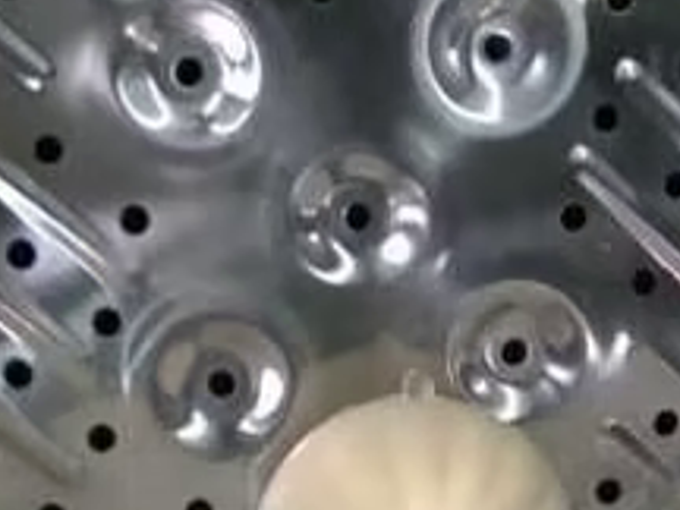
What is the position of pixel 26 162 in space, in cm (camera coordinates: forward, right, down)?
(23.7, -7.1, -2.1)

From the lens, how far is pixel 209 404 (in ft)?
0.810

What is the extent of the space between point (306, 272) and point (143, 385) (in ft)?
0.155

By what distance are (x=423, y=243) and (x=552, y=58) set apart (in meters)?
0.053

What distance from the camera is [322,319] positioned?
0.812 ft

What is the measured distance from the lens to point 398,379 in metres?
0.250

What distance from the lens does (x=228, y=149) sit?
0.791 feet

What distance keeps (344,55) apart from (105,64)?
0.054 meters

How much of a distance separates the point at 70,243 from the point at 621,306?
0.437 ft

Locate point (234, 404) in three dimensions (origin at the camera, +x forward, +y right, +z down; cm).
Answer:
(24.7, -2.5, 3.6)

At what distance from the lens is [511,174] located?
24.8 centimetres

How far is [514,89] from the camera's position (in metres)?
0.245

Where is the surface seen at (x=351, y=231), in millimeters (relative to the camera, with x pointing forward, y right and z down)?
(246, 3, -5)

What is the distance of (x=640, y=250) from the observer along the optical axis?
0.253 m

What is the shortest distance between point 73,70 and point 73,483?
0.316 feet

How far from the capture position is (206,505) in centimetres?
26.5

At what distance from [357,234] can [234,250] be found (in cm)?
2.9

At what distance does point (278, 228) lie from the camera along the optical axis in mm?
244
